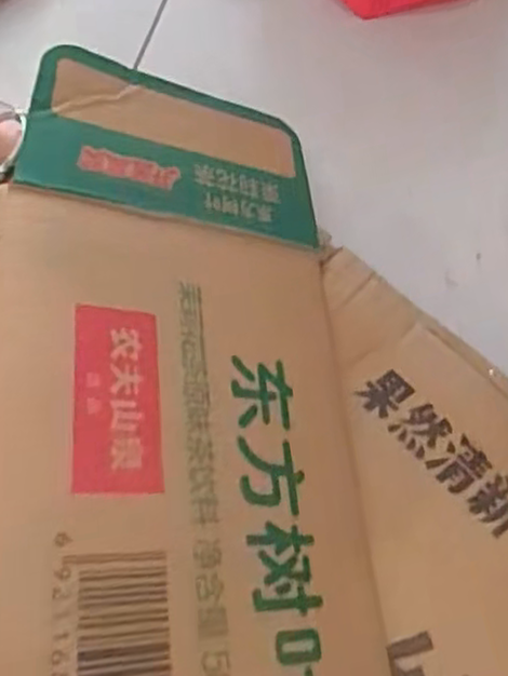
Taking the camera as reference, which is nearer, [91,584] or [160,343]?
[91,584]

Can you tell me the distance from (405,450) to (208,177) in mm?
190

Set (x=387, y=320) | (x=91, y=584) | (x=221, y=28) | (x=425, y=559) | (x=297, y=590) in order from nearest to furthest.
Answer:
(x=91, y=584)
(x=297, y=590)
(x=425, y=559)
(x=387, y=320)
(x=221, y=28)

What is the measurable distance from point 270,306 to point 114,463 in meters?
0.13

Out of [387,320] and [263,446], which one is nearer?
[263,446]

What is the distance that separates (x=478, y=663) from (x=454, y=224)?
242 mm

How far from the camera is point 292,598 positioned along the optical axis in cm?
37.1

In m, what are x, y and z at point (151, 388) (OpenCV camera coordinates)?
(-0.047, 0.020, 0.372)

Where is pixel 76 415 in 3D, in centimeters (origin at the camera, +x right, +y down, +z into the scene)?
(-7.6, 3.0, 34.9)

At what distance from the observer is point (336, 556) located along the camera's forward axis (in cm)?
39.6

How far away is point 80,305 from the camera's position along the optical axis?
37.0 cm

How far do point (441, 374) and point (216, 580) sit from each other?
6.92 inches

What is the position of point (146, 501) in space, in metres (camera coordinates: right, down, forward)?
(-0.044, 0.065, 0.349)

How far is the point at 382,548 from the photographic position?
41.8 centimetres

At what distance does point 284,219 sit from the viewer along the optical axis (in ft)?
1.52

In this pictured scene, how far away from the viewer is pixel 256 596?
1.190ft

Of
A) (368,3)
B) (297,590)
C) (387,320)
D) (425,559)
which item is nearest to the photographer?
(297,590)

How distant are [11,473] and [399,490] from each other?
0.20 meters

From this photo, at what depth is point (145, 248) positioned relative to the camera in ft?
1.32

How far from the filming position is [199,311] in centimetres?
40.2

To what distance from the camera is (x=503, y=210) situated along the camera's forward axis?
486mm

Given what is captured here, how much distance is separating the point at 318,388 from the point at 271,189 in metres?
0.12
